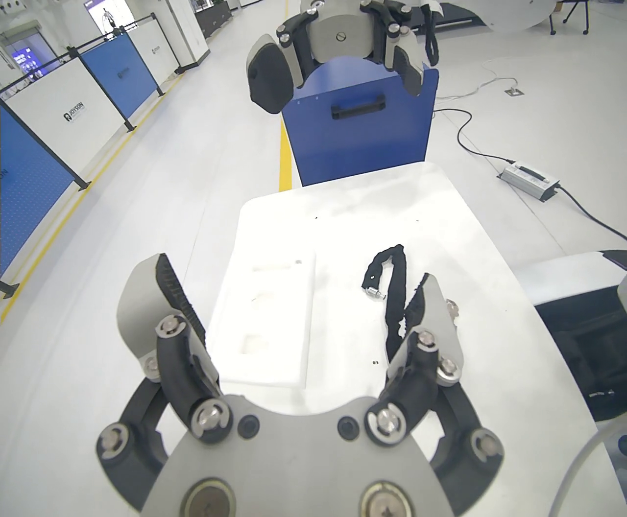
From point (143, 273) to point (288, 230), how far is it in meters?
0.552

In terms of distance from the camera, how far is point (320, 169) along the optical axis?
0.766m

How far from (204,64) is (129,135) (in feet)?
9.919

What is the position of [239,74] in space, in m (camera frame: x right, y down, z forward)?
(-1.030, -3.199, 3.833)

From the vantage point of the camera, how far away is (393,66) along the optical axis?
0.192m

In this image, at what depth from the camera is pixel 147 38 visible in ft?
13.174

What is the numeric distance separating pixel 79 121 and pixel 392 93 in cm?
391.0

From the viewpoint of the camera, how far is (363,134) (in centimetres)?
67.1

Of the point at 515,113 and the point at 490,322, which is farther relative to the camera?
the point at 515,113

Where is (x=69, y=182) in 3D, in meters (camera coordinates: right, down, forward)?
(-2.652, -0.934, 2.521)

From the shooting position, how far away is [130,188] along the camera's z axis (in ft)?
7.792

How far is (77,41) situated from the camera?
363.7 cm

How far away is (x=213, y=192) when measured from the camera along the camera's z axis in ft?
6.366

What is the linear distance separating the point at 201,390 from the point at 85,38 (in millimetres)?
6797

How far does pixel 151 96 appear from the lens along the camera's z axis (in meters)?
4.372

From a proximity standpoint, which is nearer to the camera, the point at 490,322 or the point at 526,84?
the point at 490,322

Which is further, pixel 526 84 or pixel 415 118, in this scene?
pixel 526 84

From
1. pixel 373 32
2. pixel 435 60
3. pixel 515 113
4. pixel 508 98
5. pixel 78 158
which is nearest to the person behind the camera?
pixel 373 32

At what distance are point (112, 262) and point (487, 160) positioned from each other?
2735 mm

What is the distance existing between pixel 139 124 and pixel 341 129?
4434mm

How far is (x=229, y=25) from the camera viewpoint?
18.310 feet

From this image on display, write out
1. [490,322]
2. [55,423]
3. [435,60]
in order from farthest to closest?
[55,423], [490,322], [435,60]

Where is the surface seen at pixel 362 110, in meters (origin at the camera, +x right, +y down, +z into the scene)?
(0.164, -0.400, 0.600)
